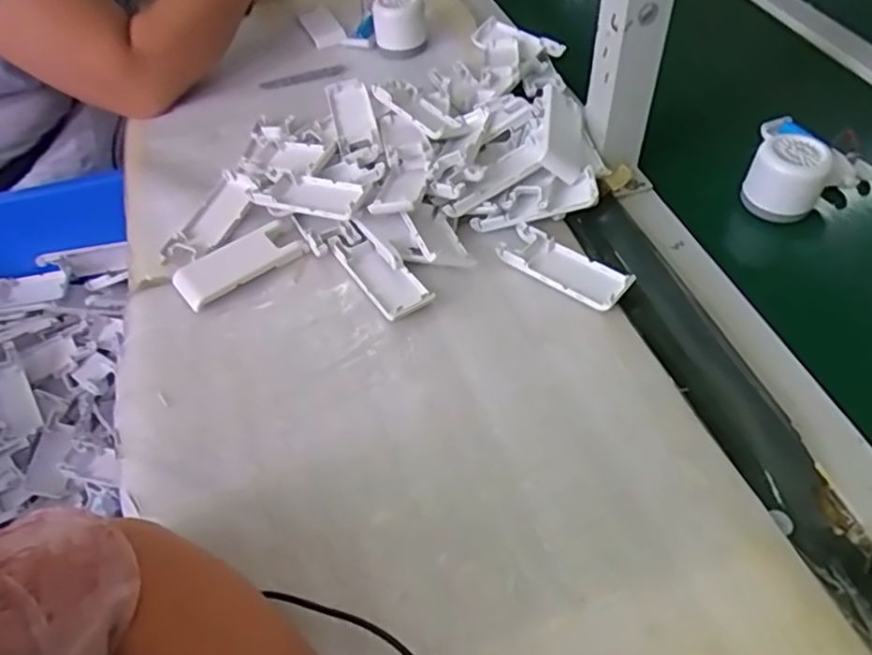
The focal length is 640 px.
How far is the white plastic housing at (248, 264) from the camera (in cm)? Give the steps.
Edge pixels: (176, 289), (293, 227)
Physical size ≈ 10.6 cm
Size in pixels = √((293 - 176)² + (289 - 227)²) = 132 px
Distance from the camera = focal length · physical size / size in pixels = 640 · 10.6 / 132 = 51.4 cm
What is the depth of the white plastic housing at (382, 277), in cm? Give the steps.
Edge pixels: (341, 226), (423, 307)
Physical size ≈ 9.1 cm
Size in pixels = √((423 - 341)² + (307 - 226)²) = 115 px
Distance from the camera = focal length · physical size / size in pixels = 640 · 9.1 / 115 = 50.6 cm
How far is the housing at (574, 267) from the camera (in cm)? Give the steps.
Edge pixels: (498, 244), (616, 302)
Physical size ≈ 10.4 cm
Size in pixels = √((616 - 498)² + (302 - 244)²) = 131 px
Distance from the camera = focal length · physical size / size in pixels = 640 · 10.4 / 131 = 50.8 cm
